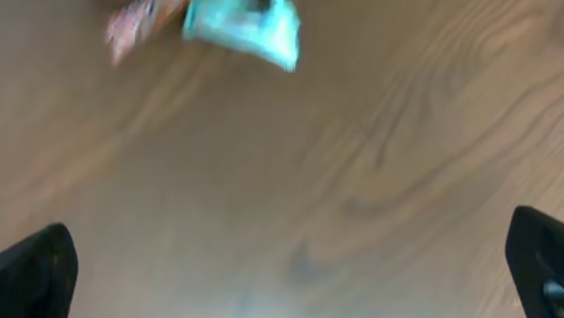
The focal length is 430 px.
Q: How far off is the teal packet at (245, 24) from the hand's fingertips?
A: 0.339 m
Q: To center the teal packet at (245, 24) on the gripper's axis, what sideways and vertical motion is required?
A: left 0.035 m; down 0.037 m
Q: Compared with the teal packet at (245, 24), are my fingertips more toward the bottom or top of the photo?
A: bottom
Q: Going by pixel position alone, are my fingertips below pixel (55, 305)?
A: no
